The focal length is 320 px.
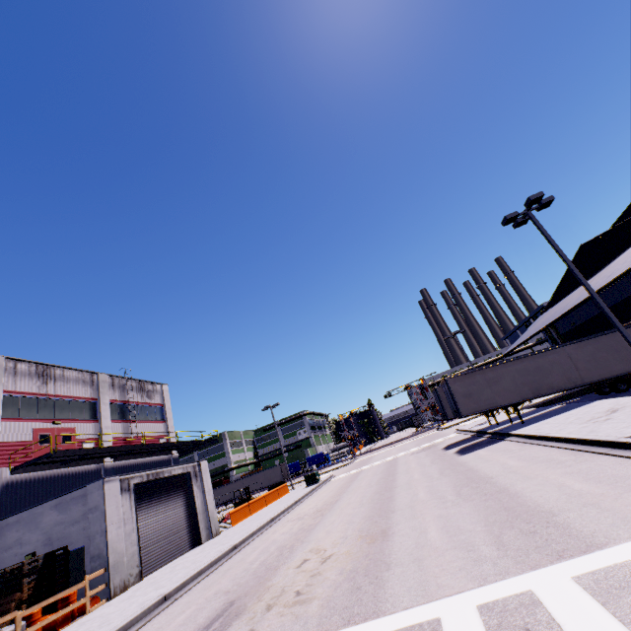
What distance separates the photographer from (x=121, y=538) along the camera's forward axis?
49.1 feet

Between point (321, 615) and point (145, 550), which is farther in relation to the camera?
point (145, 550)

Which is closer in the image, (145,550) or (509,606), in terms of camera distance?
(509,606)

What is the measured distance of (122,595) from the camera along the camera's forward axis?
44.2ft

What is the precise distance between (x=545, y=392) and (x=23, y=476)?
108ft

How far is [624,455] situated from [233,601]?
11.3 m

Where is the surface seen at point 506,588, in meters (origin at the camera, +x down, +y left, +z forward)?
(4.21, -2.95, 4.88)

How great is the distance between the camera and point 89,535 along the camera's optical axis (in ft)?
47.8

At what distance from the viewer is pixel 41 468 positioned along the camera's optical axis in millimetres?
20344

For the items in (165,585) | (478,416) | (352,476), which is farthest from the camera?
(478,416)

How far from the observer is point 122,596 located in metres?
13.3

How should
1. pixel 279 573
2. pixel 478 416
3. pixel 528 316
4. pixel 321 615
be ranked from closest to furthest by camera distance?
pixel 321 615
pixel 279 573
pixel 478 416
pixel 528 316

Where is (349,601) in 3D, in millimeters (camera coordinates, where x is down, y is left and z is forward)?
(5695, -676, 6273)

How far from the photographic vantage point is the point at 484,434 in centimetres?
2370

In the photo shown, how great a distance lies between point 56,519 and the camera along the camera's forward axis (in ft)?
50.8

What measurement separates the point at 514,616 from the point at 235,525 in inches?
934

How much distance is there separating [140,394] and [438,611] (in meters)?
32.9

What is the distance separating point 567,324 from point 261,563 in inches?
1388

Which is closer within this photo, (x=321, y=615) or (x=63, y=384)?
(x=321, y=615)

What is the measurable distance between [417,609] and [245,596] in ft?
19.3

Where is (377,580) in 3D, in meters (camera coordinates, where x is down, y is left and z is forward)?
(5.67, -1.32, 6.76)

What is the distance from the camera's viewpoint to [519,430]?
1794cm

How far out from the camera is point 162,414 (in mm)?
33281
